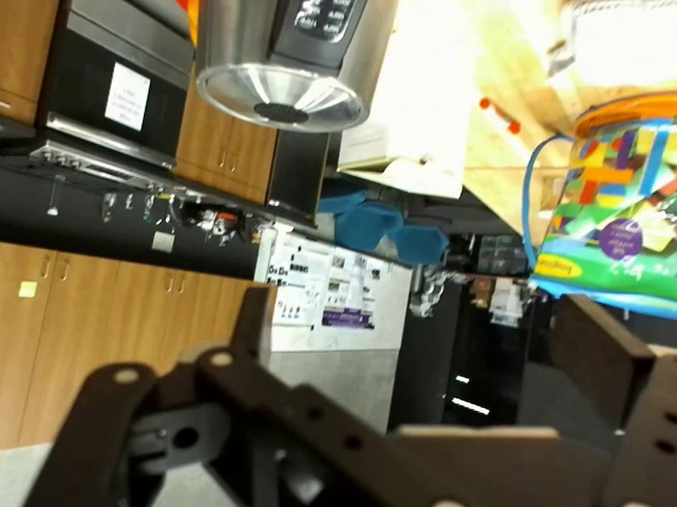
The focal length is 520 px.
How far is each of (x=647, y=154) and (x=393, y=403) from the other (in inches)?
292.32

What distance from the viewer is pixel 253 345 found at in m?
0.13

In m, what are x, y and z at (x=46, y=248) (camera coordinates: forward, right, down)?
(3.175, -1.831, -0.029)

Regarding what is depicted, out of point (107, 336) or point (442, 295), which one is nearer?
point (107, 336)

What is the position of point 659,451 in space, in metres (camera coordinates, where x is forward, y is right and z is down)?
(0.086, 0.052, 0.032)

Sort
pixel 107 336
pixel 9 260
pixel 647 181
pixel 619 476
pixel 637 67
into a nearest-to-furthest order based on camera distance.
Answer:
pixel 619 476 → pixel 637 67 → pixel 647 181 → pixel 9 260 → pixel 107 336

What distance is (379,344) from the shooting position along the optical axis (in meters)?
7.09

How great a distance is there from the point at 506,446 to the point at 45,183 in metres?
3.80

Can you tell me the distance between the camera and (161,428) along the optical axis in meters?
0.10

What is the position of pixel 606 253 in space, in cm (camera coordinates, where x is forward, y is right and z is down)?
(80.2, 40.7, 0.0)

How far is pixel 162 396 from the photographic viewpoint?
0.11m

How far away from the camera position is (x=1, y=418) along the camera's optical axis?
2.99m

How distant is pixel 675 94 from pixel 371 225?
505.0cm

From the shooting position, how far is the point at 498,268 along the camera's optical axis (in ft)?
25.69

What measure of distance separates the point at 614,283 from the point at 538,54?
0.36 metres

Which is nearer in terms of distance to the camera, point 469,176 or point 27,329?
point 469,176

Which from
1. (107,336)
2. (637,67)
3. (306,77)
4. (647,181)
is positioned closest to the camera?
(306,77)

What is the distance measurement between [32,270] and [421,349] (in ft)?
19.19

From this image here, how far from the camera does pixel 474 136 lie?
1.05 metres

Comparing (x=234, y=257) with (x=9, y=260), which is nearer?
(x=9, y=260)

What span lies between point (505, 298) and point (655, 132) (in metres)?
7.29

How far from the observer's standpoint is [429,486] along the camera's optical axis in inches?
2.92

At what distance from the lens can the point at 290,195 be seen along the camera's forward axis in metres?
4.49
